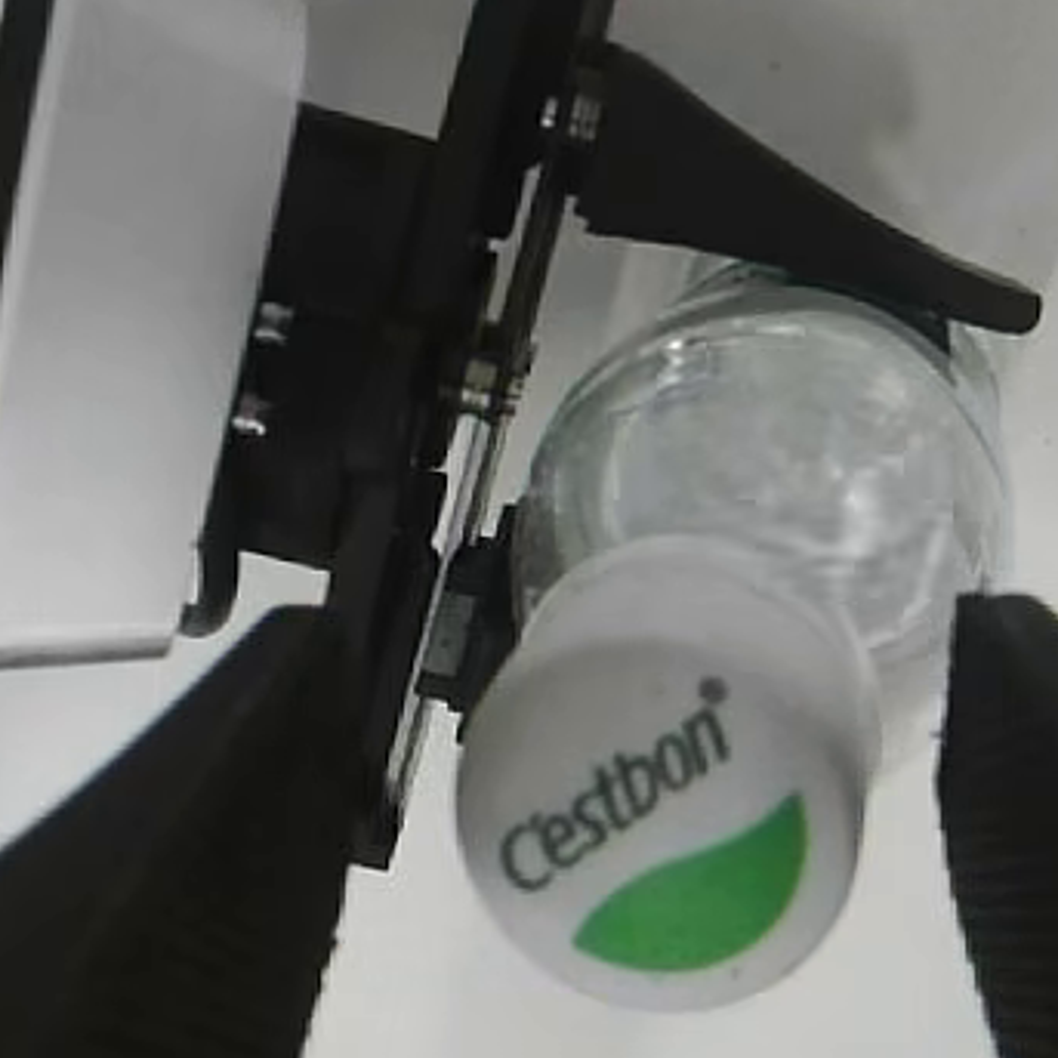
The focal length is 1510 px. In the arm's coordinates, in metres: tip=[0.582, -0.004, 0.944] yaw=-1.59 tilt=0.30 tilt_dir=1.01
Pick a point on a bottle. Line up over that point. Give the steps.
Bottle: at (763, 510)
Going straight down, the gripper lands at: (649, 710)
Error right in the picture: about 0.002 m
Error up in the picture: about 0.003 m
Picture right, in the arm's axes = (cos(yaw), sin(yaw)) = (cos(-1.59), sin(-1.59)) = (-0.019, -1.000)
Picture up, in the arm's axes = (-sin(yaw), cos(yaw)) = (1.000, -0.019)
Move = error right * picture right + error up * picture up = 0.002 * (-0.019, -1.000) + 0.003 * (1.000, -0.019) = (0.003, -0.002) m
Goal = tip + move = (0.582, -0.004) + (0.003, -0.002) = (0.585, -0.006) m
Distance to move = sqrt(0.003^2 + (-0.002)^2) = 0.004 m
Lined up already (within 0.02 m)? 0.004 < 0.02, so yes
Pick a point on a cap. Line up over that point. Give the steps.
Cap: at (667, 766)
Going straight down, the gripper lands at: (649, 710)
Error right in the picture: about 0.003 m
Error up in the picture: about 0.000 m
Picture right, in the arm's axes = (cos(yaw), sin(yaw)) = (cos(-1.59), sin(-1.59)) = (-0.019, -1.000)
Picture up, in the arm's axes = (-sin(yaw), cos(yaw)) = (1.000, -0.019)
Move = error right * picture right + error up * picture up = 0.003 * (-0.019, -1.000) + 0.000 * (1.000, -0.019) = (0.000, -0.003) m
Goal = tip + move = (0.582, -0.004) + (0.000, -0.003) = (0.582, -0.007) m
Distance to move = sqrt(0.000^2 + (-0.003)^2) = 0.003 m
Lined up already (within 0.02 m)? 0.003 < 0.02, so yes
